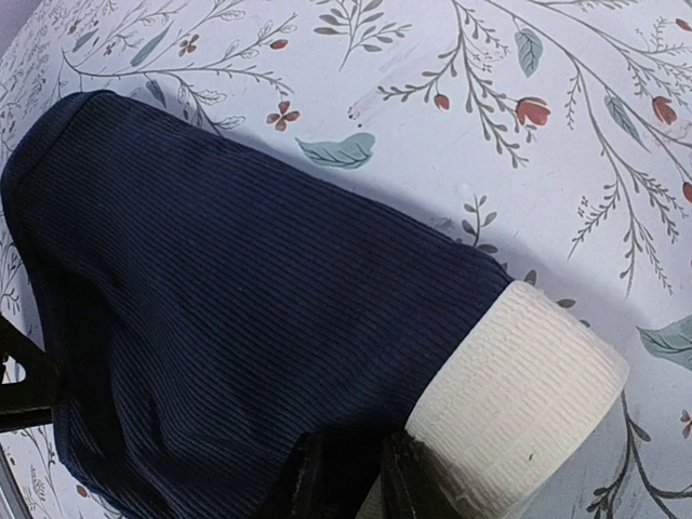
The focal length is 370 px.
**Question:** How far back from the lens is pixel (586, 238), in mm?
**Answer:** Around 93 mm.

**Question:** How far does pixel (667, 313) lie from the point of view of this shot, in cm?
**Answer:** Approximately 8.2 cm.

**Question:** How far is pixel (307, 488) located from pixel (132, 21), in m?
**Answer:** 0.270 m or so.

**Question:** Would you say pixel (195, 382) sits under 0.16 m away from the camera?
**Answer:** yep

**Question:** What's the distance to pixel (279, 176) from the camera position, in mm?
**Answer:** Approximately 109 mm.

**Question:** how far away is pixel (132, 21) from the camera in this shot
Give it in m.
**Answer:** 0.180 m or so.

